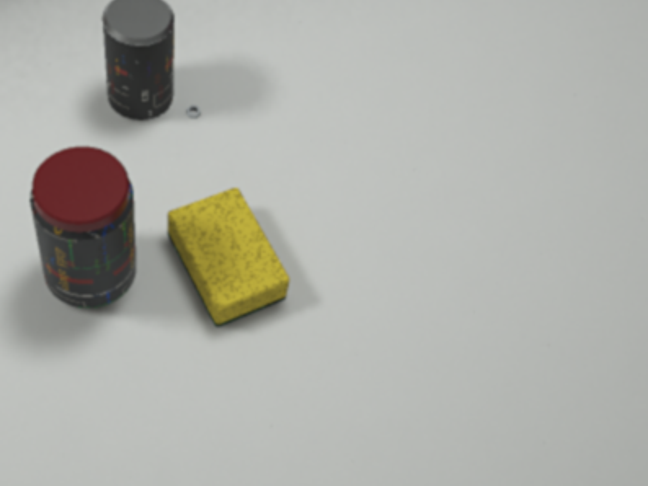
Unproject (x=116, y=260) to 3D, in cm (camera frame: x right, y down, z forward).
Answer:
(-17.3, 1.4, 85.4)

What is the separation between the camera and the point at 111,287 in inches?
34.93

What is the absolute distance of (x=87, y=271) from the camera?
0.848 meters

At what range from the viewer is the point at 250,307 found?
36.05 inches

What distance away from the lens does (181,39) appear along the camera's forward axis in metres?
1.084

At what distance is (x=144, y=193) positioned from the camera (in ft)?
3.215

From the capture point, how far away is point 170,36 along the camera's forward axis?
940 millimetres

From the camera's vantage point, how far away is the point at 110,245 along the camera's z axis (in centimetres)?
82.7

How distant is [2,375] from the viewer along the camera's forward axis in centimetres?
86.9

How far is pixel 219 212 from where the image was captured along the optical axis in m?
0.936

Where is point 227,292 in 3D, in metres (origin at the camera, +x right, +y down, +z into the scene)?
(-0.084, 0.043, 0.895)

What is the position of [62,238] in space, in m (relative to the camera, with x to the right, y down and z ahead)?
(-0.205, -0.003, 0.804)
